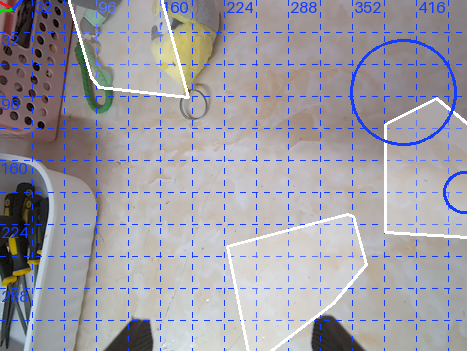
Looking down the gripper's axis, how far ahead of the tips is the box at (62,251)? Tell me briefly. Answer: 13.2 centimeters forward.
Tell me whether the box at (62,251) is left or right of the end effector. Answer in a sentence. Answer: Pretty sure it's left.
